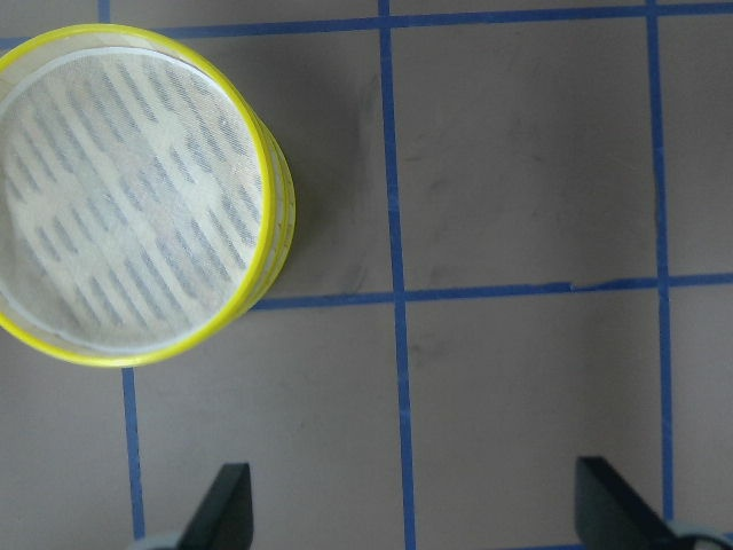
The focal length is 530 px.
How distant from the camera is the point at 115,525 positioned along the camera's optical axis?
1.557 feet

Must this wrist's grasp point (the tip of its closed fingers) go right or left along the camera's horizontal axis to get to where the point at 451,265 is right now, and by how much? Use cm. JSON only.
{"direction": "right", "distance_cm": 5.9}

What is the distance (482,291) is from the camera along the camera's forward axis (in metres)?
0.471

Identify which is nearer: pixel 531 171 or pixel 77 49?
pixel 77 49

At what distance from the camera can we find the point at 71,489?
47.2 centimetres

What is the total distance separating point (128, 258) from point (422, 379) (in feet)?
0.856

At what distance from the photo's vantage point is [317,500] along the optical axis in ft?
1.566

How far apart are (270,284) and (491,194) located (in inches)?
8.15

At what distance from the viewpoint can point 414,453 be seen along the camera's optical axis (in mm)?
477

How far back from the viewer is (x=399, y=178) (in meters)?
0.464

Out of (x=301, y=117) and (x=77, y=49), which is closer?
(x=77, y=49)

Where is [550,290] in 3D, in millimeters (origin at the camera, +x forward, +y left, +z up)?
(472, -158, -17)

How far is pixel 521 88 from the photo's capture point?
0.462 meters

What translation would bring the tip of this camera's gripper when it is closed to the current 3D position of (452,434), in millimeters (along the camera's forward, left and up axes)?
(317, -61, -87)

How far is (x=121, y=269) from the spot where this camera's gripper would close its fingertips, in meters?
0.290

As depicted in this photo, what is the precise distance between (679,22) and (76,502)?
0.686 m

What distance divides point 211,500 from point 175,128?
30.9cm

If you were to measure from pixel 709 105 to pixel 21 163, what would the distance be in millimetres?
557

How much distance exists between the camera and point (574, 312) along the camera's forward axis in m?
0.473

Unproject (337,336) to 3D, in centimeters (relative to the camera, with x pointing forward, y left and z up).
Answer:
(47.0, 3.2, -5.8)

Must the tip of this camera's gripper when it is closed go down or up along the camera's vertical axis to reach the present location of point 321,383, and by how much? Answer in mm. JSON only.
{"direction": "down", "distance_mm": 40}

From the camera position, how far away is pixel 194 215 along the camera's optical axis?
1.227ft

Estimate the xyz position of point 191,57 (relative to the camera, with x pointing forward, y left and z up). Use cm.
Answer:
(33.9, 11.6, 13.7)

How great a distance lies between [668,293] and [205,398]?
0.424 metres

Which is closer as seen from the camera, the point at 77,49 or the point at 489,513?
the point at 77,49
